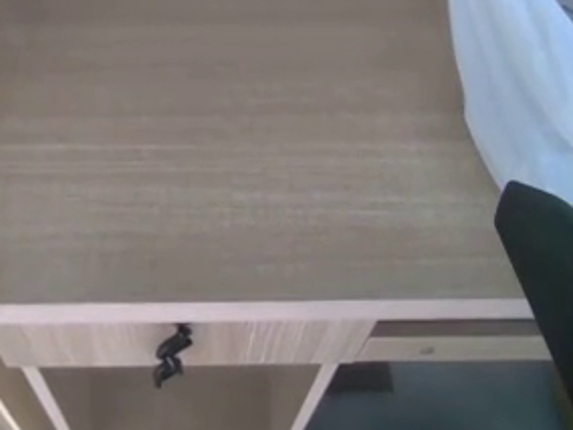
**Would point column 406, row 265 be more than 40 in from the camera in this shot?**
no

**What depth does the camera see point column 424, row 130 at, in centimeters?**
53.7 cm

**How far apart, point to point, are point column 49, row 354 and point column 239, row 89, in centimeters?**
26.0 cm

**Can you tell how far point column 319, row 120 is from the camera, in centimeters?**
52.8 cm

